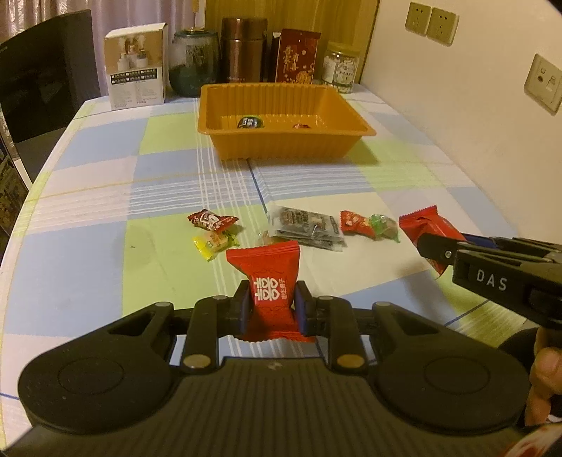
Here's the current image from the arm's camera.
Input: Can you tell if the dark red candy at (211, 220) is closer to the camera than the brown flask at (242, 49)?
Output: Yes
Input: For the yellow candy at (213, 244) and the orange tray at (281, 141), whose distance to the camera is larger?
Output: The orange tray
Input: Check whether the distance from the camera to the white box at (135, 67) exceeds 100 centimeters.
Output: No
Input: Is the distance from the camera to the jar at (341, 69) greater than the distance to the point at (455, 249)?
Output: Yes
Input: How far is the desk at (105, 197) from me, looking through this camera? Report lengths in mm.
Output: 310 millimeters
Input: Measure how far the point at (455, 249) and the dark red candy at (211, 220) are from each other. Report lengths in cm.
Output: 23.4 centimeters
